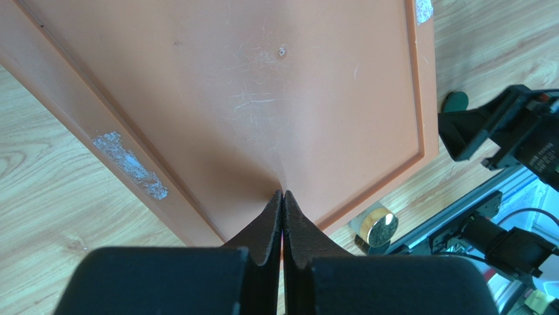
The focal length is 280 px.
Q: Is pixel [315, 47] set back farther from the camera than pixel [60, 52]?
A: Yes.
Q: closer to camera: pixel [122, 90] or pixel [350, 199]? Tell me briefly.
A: It looks like pixel [122, 90] is nearer.
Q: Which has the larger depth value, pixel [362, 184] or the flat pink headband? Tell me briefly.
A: I can't see the flat pink headband here.
